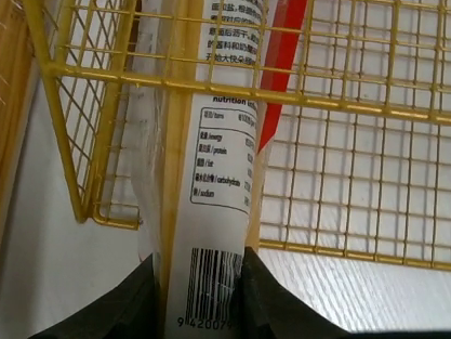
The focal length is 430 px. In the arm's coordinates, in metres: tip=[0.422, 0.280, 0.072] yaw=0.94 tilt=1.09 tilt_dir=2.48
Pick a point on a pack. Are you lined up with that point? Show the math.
Pack: pixel (209, 146)
Spot straight below the gripper: (204, 258)
Offset right in the picture ~ 0.001 m
Offset up in the picture ~ 0.028 m
Picture right, in the arm's axes = (cos(yaw), sin(yaw)) = (cos(0.94), sin(0.94)) = (0.590, 0.808)
Picture up, in the arm's axes = (-sin(yaw), cos(yaw)) = (-0.808, 0.590)
Move = offset right * picture right + offset up * picture up = 0.001 * (0.590, 0.808) + 0.028 * (-0.808, 0.590) = (-0.022, 0.017) m
Goal = tip + move = (0.422, 0.280) + (-0.022, 0.017) = (0.400, 0.297) m
Length of the move = sqrt((-0.022)**2 + 0.017**2) = 0.028 m
Lined up (within 0.02 m)? 0.028 >= 0.02, so no
